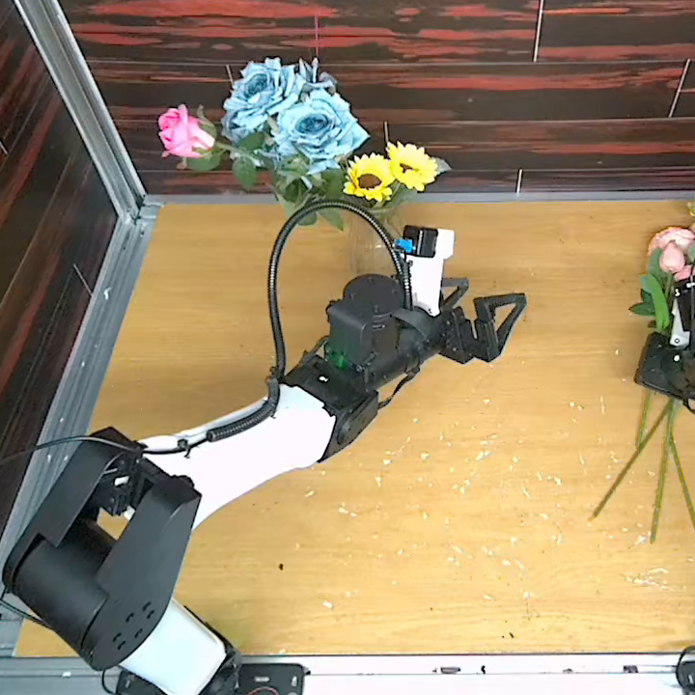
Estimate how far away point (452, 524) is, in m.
0.877
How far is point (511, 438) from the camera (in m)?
0.947
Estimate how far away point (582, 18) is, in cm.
97.8
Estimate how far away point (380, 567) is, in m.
0.847
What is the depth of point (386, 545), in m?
0.867
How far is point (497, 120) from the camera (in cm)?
112.1
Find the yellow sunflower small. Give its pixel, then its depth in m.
(413, 165), 0.962 m
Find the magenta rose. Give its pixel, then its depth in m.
(182, 134), 0.744 m
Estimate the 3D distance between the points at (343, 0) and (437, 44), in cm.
14.4
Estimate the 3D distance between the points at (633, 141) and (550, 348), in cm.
39.0
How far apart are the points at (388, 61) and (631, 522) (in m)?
0.707
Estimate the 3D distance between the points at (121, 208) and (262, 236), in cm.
28.0
